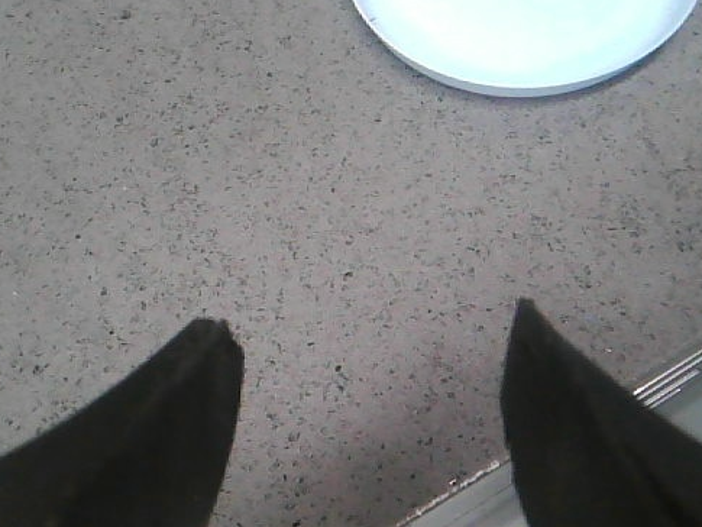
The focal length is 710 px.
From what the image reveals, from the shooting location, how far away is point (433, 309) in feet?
0.986

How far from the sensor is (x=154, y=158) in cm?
34.7

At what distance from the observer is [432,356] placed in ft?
0.960

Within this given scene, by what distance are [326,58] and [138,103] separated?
99mm

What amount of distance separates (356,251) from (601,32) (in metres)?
0.167

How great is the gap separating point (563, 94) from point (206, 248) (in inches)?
7.25

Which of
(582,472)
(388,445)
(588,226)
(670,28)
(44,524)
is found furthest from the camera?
(670,28)

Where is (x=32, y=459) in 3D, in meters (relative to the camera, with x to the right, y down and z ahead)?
(-0.034, 0.021, 0.078)

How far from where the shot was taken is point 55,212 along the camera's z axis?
0.340 metres

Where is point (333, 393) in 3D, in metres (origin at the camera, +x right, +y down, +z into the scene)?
(-0.007, 0.052, 0.291)

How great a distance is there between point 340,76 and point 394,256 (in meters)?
0.105

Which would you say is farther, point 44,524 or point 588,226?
point 588,226

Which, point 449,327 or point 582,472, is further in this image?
point 449,327

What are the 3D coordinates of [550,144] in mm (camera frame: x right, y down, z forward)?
(93, -56, 326)

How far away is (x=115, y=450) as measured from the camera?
0.264 ft

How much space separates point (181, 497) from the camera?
100 mm

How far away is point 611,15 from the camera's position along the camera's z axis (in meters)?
0.348

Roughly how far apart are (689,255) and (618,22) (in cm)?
12.7

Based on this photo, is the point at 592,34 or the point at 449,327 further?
the point at 592,34

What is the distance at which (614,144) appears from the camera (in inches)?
12.68

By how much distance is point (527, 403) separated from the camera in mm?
112

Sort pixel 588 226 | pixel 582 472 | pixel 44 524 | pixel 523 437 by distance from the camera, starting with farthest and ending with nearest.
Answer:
1. pixel 588 226
2. pixel 523 437
3. pixel 582 472
4. pixel 44 524

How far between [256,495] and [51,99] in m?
0.228
